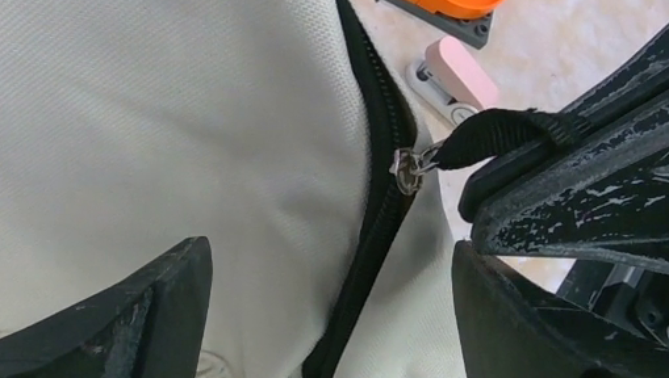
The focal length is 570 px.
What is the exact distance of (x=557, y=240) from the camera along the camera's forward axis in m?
0.119

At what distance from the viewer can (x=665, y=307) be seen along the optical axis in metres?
0.413

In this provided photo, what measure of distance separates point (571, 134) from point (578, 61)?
16.10 inches

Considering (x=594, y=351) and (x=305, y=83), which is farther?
(x=305, y=83)

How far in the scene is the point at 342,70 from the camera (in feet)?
0.414

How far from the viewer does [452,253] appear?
145mm

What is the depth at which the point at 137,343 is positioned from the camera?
0.309 feet

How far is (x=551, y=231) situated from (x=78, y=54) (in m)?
0.112

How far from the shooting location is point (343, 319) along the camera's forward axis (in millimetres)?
153

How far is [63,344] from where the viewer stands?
0.079 metres

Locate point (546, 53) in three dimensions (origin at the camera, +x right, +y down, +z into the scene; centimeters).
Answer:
(17.3, -11.2, 46.5)

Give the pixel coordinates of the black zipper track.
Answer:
(368,91)

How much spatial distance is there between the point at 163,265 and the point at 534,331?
75 millimetres

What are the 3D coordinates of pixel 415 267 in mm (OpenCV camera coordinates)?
(21, 20, 144)

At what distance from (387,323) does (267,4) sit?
8.8cm

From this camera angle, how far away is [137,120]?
0.143 m

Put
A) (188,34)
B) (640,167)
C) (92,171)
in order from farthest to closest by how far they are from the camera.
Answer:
1. (92,171)
2. (188,34)
3. (640,167)
